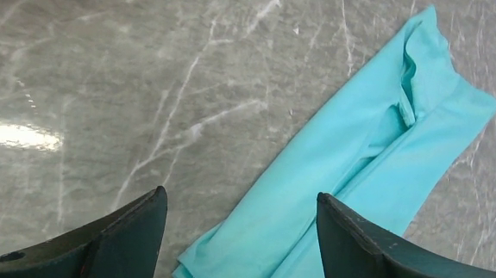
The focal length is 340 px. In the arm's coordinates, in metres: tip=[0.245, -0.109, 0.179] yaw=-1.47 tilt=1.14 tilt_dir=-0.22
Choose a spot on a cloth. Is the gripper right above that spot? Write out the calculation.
Cloth: at (382, 141)
Spot straight below the gripper: (138, 204)
Gap right in the picture ≈ 0.316 m
Gap up in the picture ≈ 0.093 m
Picture right, in the arm's axes = (cos(yaw), sin(yaw)) = (cos(-1.47), sin(-1.47)) = (0.101, -0.995)
Picture up, in the arm's axes = (-sin(yaw), cos(yaw)) = (0.995, 0.101)
Move = gap right · picture right + gap up · picture up = 0.316 · (0.101, -0.995) + 0.093 · (0.995, 0.101) = (0.124, -0.305) m
New position = tip + move = (0.245, -0.109) + (0.124, -0.305) = (0.369, -0.414) m
Length of the move = √(0.124² + (-0.305)²) = 0.329 m
Lined up (within 0.02 m)? 0.329 ≥ 0.02, so no
